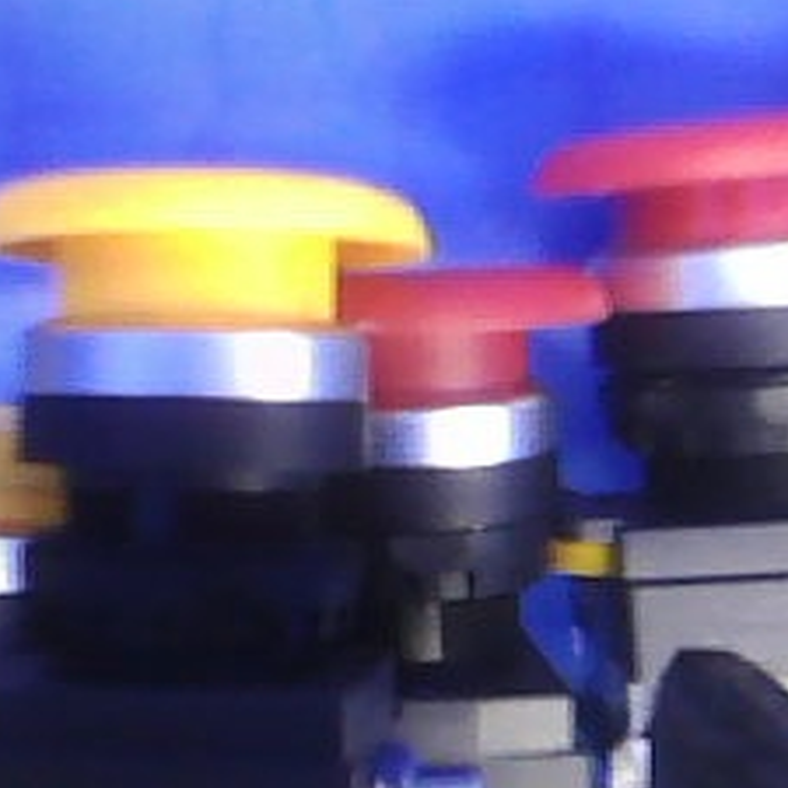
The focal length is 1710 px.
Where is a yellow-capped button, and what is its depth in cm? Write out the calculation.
Position in the image: (152, 246)
Edges: (196, 169), (196, 327)
Span in pixels = 327 − 169 = 158 px
Real span ≈ 1.2 cm
Depth = focal length × real span / span in pixels = 1710 × 1.2 / 158 = 13.0 cm
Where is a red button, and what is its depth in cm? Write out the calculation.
Position in the image: (446, 334)
Edges: (471, 271), (479, 400)
Span in pixels = √((479 − 471)² + (400 − 271)²) = 129 px
Real span ≈ 1.2 cm
Depth = focal length × real span / span in pixels = 1710 × 1.2 / 129 = 15.9 cm
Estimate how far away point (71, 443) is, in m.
0.135
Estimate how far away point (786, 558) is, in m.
0.161
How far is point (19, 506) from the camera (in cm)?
15.5
